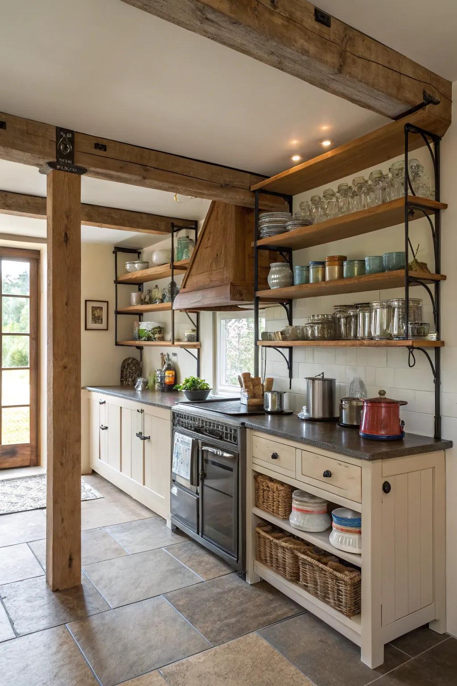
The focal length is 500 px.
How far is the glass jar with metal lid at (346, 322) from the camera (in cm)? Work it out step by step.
Edge pixels: (345, 305), (345, 339)
Real size ~ 20.4 cm
Apparent size = 339 - 305 = 34 px
Distance from the camera = focal length * real size / apparent size = 500 * 20.4 / 34 = 300.0 cm
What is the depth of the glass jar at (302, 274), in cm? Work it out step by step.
Edge pixels: (301, 265), (301, 285)
Real size ~ 12.5 cm
Apparent size = 285 - 265 = 20 px
Distance from the camera = focal length * real size / apparent size = 500 * 12.5 / 20 = 312.5 cm
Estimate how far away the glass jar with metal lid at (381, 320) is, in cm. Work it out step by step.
Edge pixels: (381, 301), (381, 340)
Real size ~ 20.2 cm
Apparent size = 340 - 301 = 39 px
Distance from the camera = focal length * real size / apparent size = 500 * 20.2 / 39 = 259.0 cm
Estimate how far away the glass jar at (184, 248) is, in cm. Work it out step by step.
Edge pixels: (184, 236), (184, 260)
Real size ~ 23.3 cm
Apparent size = 260 - 236 = 24 px
Distance from the camera = focal length * real size / apparent size = 500 * 23.3 / 24 = 485.4 cm
